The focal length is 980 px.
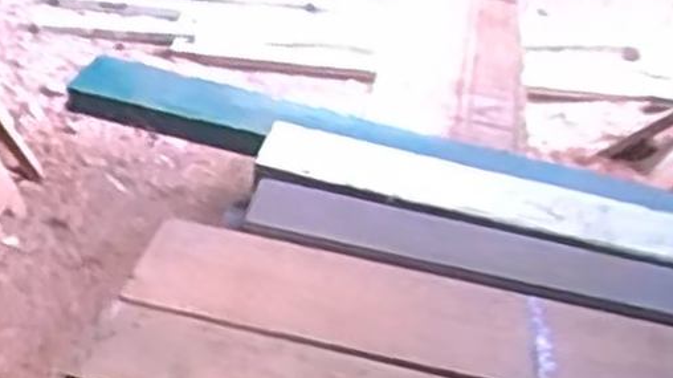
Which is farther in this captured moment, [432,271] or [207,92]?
[207,92]

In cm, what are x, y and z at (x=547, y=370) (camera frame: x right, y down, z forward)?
(15.2, 13.1, 70.7)

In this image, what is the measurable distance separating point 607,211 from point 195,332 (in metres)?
0.425

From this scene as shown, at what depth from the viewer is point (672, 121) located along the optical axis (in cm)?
235.3

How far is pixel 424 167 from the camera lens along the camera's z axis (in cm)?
94.9

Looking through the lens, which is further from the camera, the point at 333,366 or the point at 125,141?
the point at 125,141

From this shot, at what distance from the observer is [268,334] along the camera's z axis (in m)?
0.695

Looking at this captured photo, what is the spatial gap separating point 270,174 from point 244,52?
1.897m

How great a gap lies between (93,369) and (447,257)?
0.999 feet

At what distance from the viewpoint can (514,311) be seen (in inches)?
30.21

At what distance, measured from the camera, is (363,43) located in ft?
8.845

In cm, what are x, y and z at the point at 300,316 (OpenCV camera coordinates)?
(-2.7, 9.3, 71.8)

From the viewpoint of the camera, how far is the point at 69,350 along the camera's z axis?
1735 millimetres

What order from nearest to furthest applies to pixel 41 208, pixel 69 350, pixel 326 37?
pixel 69 350 < pixel 41 208 < pixel 326 37

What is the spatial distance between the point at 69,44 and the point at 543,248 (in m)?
2.073

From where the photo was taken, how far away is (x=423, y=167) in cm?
94.8

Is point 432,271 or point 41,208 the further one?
point 41,208

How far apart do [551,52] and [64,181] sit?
58.11 inches

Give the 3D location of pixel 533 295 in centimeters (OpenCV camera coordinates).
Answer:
(15.8, 8.5, 78.8)

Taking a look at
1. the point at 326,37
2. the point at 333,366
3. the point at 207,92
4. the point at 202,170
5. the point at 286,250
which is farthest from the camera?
the point at 326,37

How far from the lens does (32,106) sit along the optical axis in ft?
7.655

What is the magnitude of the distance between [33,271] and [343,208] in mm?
1211

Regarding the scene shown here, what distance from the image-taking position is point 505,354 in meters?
0.714
